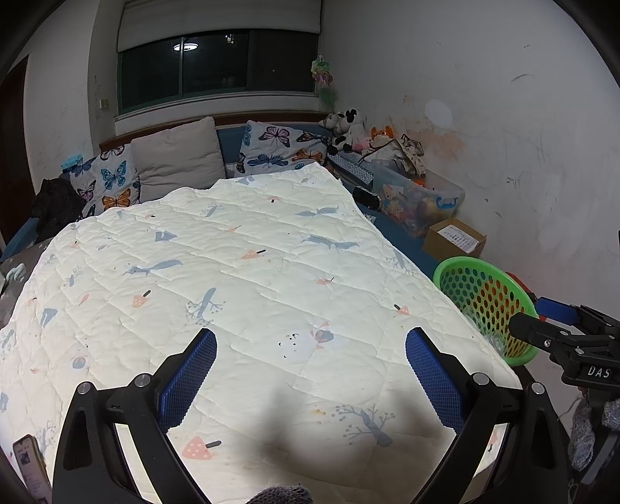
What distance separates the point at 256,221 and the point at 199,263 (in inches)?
5.59

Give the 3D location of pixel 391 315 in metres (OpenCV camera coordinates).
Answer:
(0.101, 0.063, 0.275)

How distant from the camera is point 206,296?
279mm

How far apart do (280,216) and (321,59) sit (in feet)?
5.59

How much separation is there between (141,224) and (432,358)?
528 millimetres

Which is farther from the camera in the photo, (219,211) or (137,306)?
(219,211)

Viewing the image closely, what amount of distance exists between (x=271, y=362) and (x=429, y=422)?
16.9 cm

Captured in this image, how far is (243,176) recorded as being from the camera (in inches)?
55.87

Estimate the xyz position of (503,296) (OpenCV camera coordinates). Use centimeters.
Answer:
(44.4, 7.3, 40.8)

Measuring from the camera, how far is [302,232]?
40.5 centimetres

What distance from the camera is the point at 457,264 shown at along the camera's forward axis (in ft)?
1.42

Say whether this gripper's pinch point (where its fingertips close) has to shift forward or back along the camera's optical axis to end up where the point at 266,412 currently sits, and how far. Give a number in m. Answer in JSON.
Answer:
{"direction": "forward", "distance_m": 0.048}

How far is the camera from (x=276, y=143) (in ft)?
4.66

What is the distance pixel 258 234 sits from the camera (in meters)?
0.40

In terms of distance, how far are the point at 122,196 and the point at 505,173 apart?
2.08 m

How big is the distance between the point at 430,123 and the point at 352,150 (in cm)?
59.3

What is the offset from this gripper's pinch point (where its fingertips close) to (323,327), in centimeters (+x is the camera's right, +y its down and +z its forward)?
(1.6, 3.5, 12.8)

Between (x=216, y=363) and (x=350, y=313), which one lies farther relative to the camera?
(x=350, y=313)

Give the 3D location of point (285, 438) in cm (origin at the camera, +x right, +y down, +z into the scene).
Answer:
(-2.0, 14.5, 16.0)

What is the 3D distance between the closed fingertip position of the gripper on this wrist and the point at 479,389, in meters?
0.09

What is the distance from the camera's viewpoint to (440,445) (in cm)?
14.7

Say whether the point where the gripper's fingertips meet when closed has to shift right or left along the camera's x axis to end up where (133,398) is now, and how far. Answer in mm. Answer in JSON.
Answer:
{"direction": "left", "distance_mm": 56}

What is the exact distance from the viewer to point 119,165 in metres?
1.08

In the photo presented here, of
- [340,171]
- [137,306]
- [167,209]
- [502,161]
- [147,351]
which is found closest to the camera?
[147,351]

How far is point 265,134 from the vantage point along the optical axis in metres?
1.39

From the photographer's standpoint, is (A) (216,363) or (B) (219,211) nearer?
(A) (216,363)

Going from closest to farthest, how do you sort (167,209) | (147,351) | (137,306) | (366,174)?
1. (147,351)
2. (137,306)
3. (167,209)
4. (366,174)
